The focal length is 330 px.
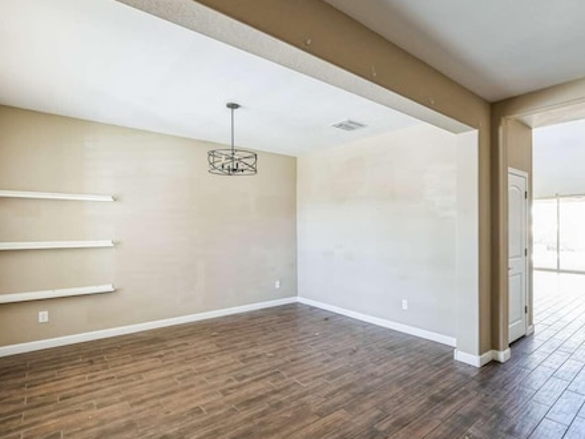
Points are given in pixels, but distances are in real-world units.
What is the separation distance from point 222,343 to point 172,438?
193 centimetres

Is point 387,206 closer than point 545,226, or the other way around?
point 387,206

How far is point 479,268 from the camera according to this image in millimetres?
3214

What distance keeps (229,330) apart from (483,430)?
3.60 m

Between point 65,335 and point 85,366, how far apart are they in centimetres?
101

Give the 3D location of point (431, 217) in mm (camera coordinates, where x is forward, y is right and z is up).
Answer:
(4192, 1885, 22)

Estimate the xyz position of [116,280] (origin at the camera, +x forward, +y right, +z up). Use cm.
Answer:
(506, -239, -86)

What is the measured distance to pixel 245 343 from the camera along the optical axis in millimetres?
4380

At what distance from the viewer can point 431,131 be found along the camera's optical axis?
4.20m

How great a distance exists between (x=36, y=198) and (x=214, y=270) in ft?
7.97

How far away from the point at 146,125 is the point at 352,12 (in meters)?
3.75

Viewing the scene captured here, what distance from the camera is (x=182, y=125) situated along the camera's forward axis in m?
4.96

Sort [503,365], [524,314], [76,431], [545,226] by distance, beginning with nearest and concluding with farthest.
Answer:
1. [76,431]
2. [503,365]
3. [524,314]
4. [545,226]

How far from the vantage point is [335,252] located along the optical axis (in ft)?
18.9

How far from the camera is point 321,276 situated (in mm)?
6090

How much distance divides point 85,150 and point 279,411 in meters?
4.20

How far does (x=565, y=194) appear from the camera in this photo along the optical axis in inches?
349

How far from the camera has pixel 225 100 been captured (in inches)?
152

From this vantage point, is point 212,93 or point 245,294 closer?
point 212,93

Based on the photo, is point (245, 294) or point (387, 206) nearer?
point (387, 206)

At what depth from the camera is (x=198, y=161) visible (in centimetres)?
567

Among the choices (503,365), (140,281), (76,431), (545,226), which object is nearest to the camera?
(76,431)

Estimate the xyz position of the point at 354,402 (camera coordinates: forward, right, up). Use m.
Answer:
(2.74, 0.55, -1.58)
